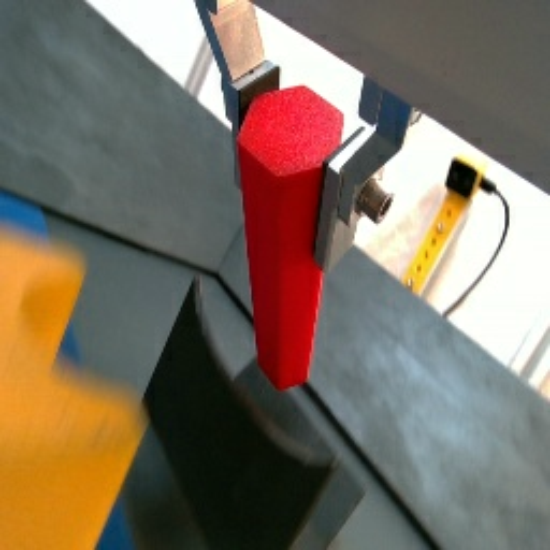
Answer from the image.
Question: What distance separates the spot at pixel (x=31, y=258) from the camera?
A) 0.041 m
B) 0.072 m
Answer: B)

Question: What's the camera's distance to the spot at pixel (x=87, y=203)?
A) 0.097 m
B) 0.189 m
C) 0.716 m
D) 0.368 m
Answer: D)

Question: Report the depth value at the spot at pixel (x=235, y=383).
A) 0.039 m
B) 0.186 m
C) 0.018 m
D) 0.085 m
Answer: B)

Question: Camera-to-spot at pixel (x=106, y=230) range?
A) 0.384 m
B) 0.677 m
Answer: A)

